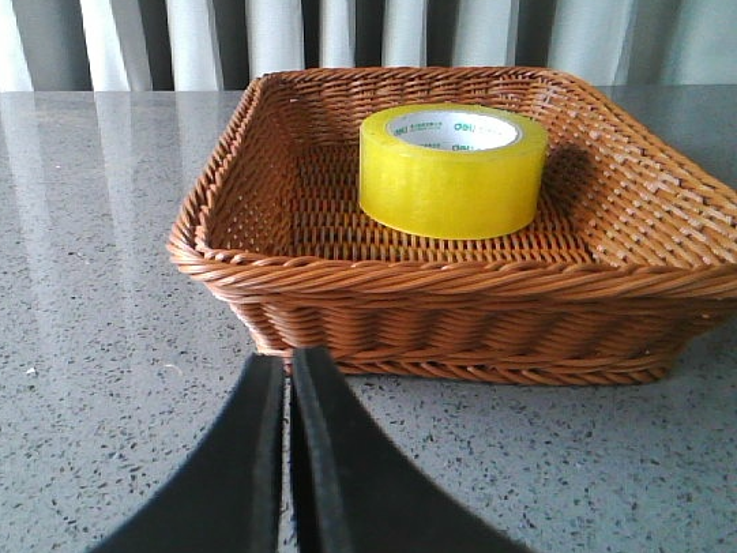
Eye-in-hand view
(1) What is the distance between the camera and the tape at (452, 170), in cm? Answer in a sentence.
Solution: The tape at (452, 170) lies at roughly 37.6cm from the camera.
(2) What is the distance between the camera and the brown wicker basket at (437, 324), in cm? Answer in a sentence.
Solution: The brown wicker basket at (437, 324) lies at roughly 26.7cm from the camera.
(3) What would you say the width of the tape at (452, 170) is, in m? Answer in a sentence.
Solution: Width-wise, the tape at (452, 170) comes in at 0.109m.
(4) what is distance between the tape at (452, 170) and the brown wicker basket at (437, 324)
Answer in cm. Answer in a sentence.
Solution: The straight-line distance between the tape at (452, 170) and the brown wicker basket at (437, 324) is 13.3cm.
